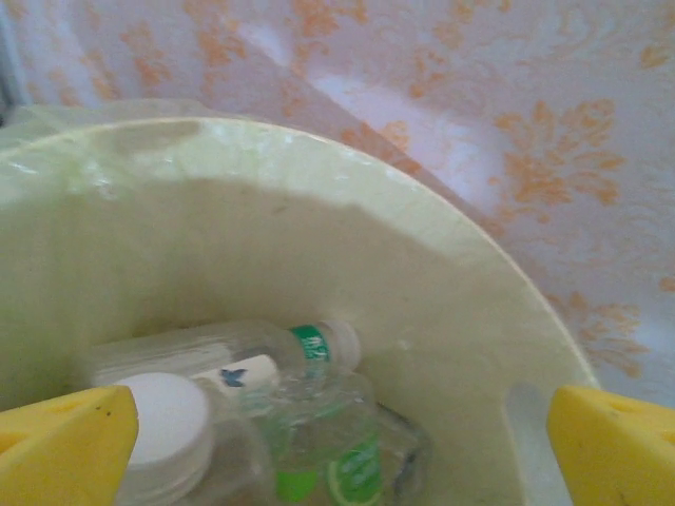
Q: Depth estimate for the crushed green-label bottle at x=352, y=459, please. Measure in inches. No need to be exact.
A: 7 inches
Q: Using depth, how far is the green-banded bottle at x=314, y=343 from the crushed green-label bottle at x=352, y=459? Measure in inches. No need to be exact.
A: 3 inches
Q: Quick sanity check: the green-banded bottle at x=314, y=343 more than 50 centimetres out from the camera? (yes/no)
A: no
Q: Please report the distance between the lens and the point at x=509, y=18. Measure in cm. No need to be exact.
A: 16 centimetres
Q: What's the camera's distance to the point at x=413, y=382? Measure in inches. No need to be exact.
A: 10 inches
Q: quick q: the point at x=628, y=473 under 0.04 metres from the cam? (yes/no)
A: no
